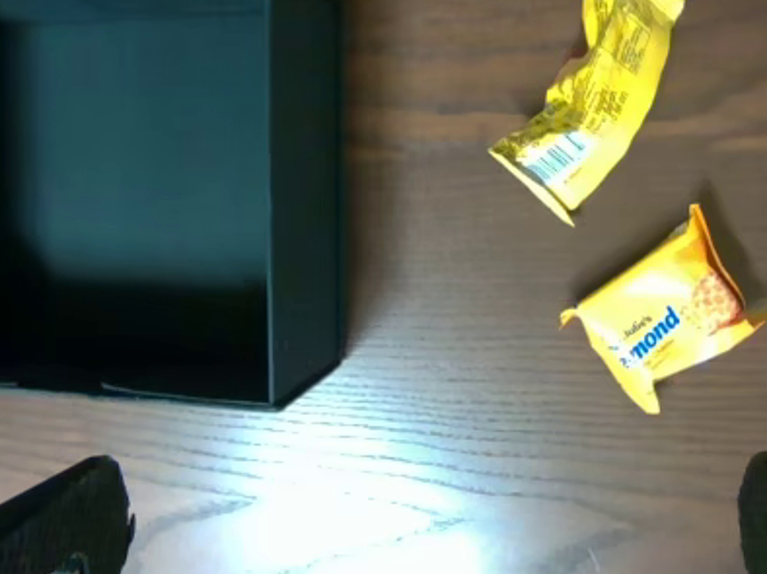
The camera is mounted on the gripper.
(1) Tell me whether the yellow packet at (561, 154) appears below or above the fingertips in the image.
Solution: Above
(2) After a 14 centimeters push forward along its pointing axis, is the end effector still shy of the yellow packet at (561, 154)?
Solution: Yes
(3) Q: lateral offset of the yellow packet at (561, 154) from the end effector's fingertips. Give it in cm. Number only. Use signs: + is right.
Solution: 5.5
